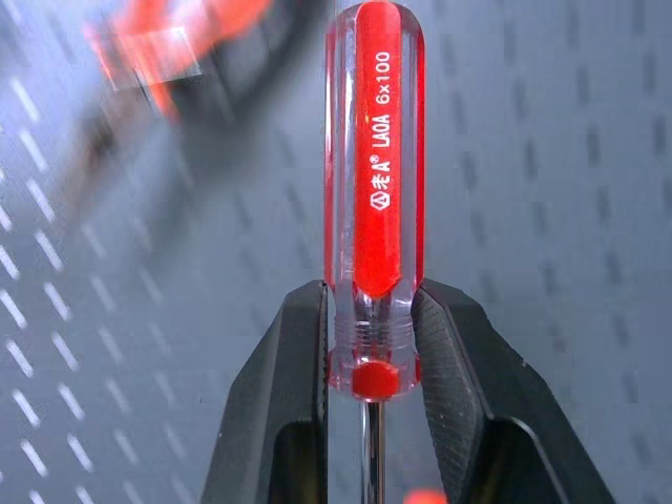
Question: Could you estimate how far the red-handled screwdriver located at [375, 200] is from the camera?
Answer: Roughly 8.9 centimetres.

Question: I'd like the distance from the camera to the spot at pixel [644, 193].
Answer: Roughly 14.9 centimetres.

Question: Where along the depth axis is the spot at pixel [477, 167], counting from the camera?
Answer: Roughly 15.8 centimetres.

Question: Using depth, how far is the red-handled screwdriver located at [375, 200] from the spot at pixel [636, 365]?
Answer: Roughly 13.7 centimetres.

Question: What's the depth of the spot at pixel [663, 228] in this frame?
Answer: Roughly 15.2 centimetres.

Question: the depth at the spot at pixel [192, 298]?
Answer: Roughly 15.8 centimetres.

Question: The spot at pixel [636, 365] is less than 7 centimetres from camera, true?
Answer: Nope.

